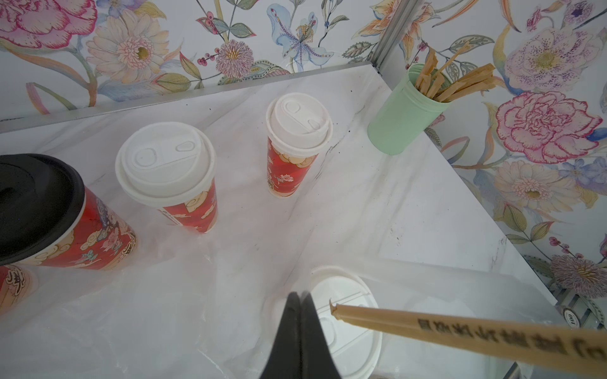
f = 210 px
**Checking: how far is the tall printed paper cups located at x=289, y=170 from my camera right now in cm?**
29.6 cm

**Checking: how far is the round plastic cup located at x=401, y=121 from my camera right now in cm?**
43.3 cm

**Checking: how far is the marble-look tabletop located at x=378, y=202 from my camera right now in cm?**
45.2 cm

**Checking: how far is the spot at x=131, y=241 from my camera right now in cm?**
29.2 cm

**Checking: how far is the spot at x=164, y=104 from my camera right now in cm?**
43.7 cm

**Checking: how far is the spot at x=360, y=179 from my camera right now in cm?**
46.6 cm

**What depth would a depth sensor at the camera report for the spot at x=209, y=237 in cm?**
34.8 cm

